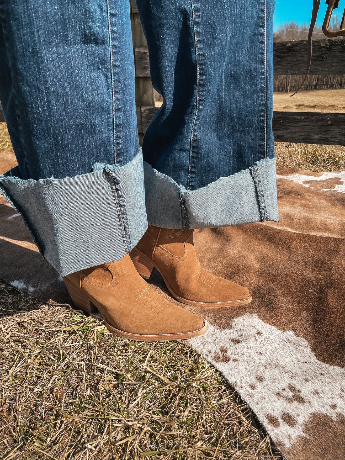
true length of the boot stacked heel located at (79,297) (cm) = 8.2
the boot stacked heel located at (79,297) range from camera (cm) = 70.9
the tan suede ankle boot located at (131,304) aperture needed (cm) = 10.2
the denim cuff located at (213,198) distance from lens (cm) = 65.4
